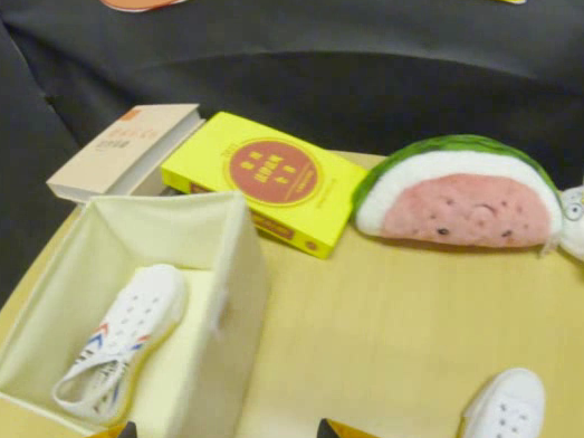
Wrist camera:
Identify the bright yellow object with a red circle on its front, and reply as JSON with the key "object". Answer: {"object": "book"}
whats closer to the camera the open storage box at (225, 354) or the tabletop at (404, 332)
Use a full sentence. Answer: Between the open storage box at (225, 354) and the tabletop at (404, 332), the one more in the foreground is the open storage box.
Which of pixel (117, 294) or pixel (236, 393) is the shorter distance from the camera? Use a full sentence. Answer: Between pixel (117, 294) and pixel (236, 393), the one closer to the camera is pixel (236, 393).
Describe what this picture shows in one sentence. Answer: A light wooden table against a black backdrop holds an open cream box with a white shoe inside, two books, a watermelon slice plush and another white shoe at the lower right.
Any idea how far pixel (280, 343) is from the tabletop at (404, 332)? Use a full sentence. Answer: The direct distance between pixel (280, 343) and the tabletop at (404, 332) works out to 14.5 centimetres.
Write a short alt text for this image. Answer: Shoes, books, an open box and a watermelon plush on a table.
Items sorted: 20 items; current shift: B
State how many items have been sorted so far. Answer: 20 items
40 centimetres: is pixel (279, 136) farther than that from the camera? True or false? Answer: True
